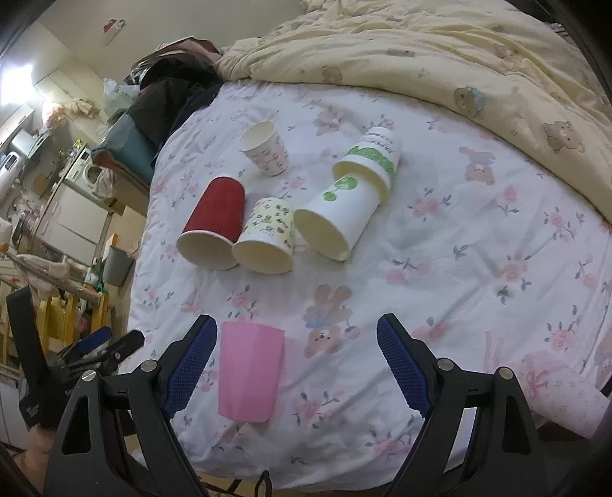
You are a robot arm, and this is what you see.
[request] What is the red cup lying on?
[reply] The red cup is lying on a white sheet with a pink floral print.
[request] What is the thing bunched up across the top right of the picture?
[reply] It is a cream-coloured duvet or blanket with a bear print.
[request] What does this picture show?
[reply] A gripper reaches over a bed with a floral sheet where several paper cups and a pink object are lying, with a cluttered room visible on the left.
[request] I need to know which of the point at <436, 117> and the point at <300, 90> is farther from the camera. Tell me briefly.
[reply] Probably the point at <300, 90>.
[request] If I'm looking through this camera, how far away is the point at <249, 377>? Give it in cm. Answer in a sentence.
[reply] The camera is 18.8 centimetres from the point at <249, 377>.
